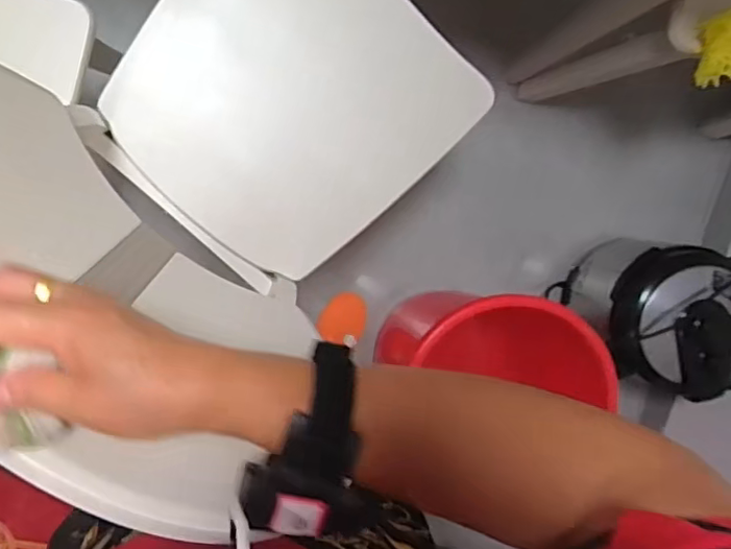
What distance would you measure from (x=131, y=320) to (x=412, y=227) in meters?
1.084

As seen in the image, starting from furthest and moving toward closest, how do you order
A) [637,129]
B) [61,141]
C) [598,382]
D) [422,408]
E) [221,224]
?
1. [637,129]
2. [598,382]
3. [221,224]
4. [61,141]
5. [422,408]

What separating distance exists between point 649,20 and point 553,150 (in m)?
0.423

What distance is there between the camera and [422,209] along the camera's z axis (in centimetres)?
132.6

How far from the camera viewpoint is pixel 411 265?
4.444 ft

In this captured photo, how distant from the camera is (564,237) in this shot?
1363mm

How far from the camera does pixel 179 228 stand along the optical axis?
0.764 metres

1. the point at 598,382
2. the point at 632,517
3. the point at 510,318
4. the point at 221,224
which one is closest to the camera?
the point at 632,517

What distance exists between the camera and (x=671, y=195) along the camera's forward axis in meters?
1.308

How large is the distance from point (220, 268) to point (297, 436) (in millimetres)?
516

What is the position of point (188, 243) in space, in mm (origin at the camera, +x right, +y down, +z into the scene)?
(-236, -41, 768)

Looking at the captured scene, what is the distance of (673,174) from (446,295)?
1.718 feet

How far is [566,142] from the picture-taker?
128.0cm

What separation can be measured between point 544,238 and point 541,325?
1.279 ft

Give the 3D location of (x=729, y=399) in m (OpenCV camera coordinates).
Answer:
(0.667, 0.231, 1.198)

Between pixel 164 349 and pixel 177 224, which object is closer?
pixel 164 349

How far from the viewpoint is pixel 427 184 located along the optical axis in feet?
4.317

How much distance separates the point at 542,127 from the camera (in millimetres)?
1267

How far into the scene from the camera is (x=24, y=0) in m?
0.655

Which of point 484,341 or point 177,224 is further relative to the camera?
point 484,341

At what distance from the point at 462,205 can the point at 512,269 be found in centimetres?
18.6

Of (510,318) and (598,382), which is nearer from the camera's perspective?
(598,382)

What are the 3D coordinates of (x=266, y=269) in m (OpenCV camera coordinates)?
(-0.132, -0.006, 0.776)
